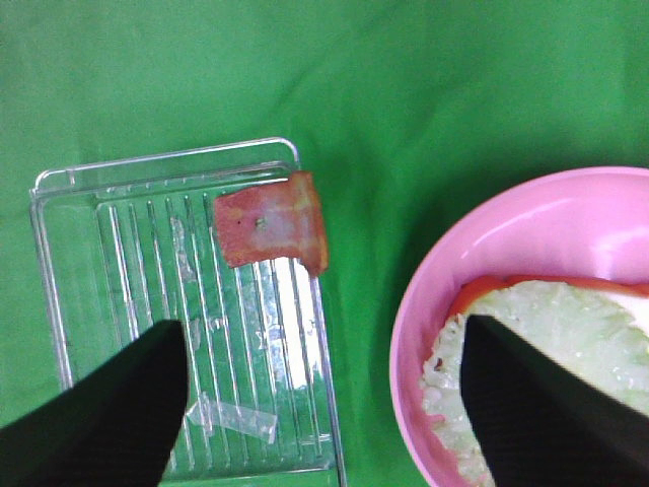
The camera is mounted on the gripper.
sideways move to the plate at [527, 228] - 11 centimetres to the right
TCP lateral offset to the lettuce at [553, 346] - 12 centimetres to the right
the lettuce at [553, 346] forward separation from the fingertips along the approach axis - 11 centimetres
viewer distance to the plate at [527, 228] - 27 centimetres
